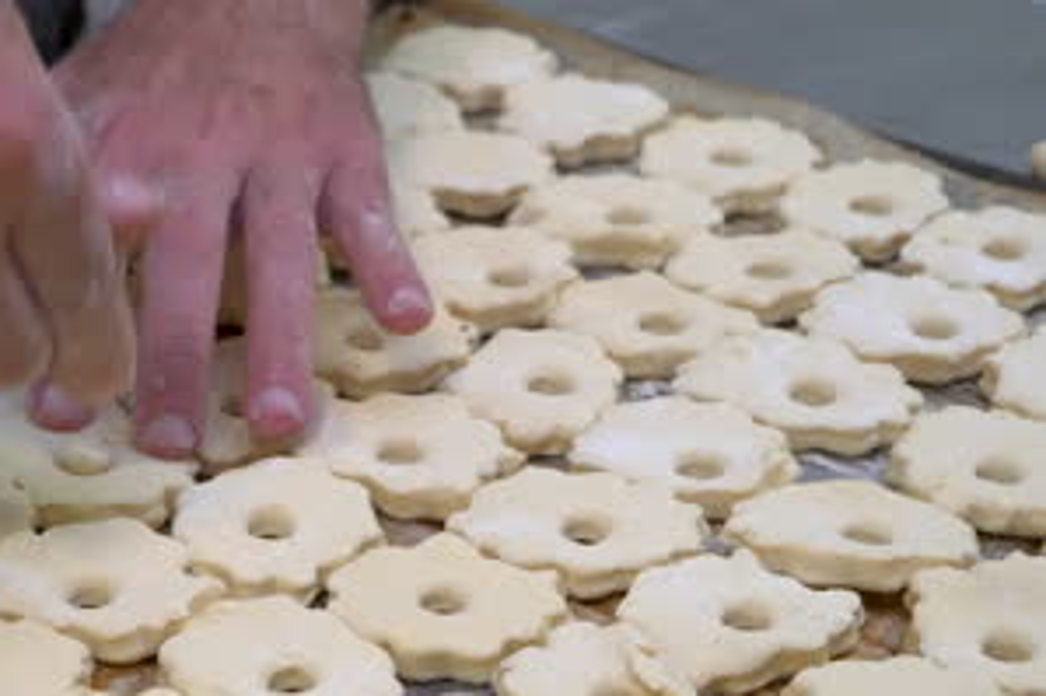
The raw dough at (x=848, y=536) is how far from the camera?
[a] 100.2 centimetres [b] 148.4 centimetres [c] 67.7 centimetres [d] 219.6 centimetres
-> [a]
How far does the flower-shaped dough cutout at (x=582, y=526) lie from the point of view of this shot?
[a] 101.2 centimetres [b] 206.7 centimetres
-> [a]
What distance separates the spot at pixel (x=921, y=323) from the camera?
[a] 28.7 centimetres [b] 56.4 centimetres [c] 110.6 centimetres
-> [c]
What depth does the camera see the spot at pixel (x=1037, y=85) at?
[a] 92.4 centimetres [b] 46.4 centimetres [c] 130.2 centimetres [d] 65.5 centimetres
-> [c]
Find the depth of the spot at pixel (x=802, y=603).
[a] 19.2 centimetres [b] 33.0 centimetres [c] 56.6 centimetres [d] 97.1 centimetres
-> [d]
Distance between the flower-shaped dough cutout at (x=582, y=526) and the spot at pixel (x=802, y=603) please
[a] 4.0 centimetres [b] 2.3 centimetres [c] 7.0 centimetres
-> [c]
